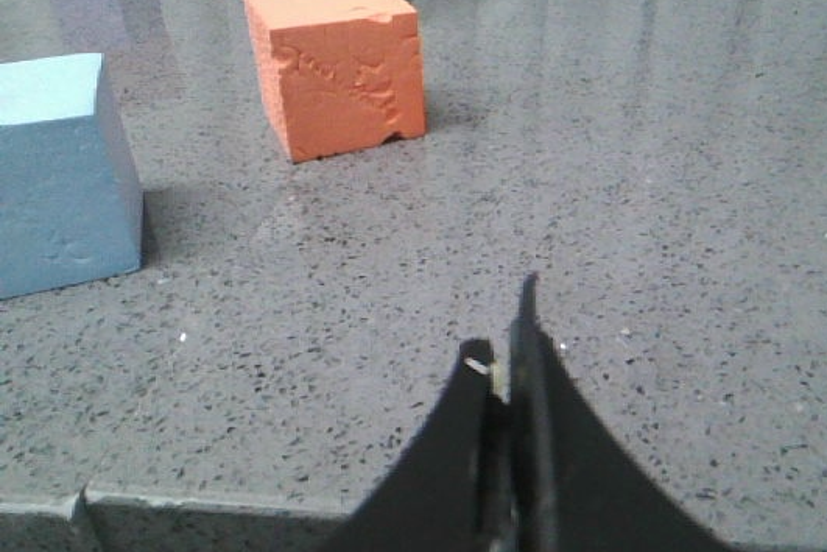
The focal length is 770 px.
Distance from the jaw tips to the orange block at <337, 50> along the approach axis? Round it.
9 in
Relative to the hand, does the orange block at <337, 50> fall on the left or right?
left
